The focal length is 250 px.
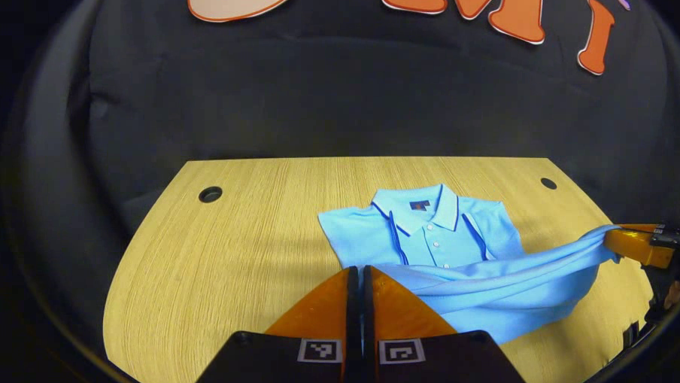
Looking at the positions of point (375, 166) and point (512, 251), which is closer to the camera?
point (512, 251)

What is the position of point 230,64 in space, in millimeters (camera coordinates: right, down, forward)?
(-222, -275, 374)

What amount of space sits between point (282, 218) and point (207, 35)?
429 mm

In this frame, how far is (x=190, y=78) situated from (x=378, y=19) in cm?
39.8

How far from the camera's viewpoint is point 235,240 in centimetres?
39.1

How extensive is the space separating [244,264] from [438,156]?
1.786ft

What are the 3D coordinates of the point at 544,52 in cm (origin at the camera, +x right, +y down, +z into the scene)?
(43.4, -33.7, 28.6)

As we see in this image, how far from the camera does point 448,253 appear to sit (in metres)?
0.350

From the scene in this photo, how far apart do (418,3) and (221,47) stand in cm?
37.4

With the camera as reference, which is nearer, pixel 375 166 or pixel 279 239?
pixel 279 239

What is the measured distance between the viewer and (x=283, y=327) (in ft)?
0.288

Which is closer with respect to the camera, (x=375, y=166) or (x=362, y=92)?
(x=362, y=92)

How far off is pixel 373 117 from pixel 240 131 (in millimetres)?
311

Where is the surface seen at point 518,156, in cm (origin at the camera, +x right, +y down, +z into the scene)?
(54.3, -11.3, 58.1)

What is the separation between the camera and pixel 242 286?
31.7cm

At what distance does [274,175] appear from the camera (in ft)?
1.802

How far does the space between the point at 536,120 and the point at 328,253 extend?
0.638 meters

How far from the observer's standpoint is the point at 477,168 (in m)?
0.561

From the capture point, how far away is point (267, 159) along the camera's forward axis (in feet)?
1.982

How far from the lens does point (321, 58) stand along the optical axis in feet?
1.248

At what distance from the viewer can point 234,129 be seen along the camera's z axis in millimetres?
513
